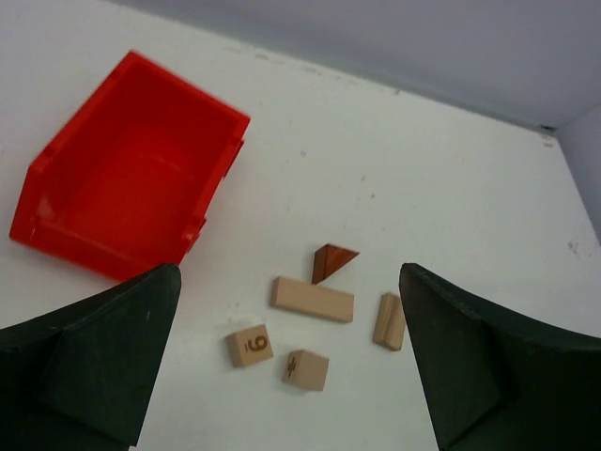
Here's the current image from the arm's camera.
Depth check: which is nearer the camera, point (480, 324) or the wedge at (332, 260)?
point (480, 324)
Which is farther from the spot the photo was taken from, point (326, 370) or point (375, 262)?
point (375, 262)
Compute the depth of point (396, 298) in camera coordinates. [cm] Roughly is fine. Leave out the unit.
43
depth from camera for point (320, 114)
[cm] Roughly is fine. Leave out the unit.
50
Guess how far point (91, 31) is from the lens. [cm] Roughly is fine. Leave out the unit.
39
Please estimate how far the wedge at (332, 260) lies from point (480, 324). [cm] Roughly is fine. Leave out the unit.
31
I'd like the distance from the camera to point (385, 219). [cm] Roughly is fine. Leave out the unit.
48
